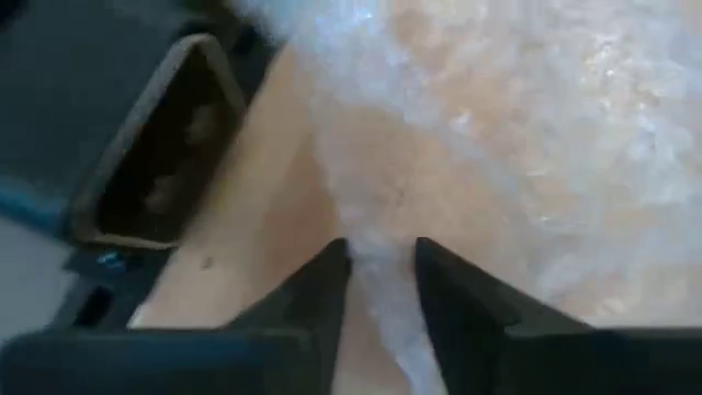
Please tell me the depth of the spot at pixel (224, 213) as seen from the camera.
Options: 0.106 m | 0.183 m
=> 0.106 m
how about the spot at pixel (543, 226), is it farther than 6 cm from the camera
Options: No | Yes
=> Yes
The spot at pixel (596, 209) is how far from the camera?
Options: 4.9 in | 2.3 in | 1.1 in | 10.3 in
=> 4.9 in
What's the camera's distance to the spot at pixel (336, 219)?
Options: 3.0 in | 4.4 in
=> 4.4 in
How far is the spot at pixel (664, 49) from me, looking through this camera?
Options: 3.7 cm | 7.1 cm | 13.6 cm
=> 13.6 cm
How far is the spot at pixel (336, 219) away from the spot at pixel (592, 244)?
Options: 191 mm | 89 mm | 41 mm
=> 89 mm
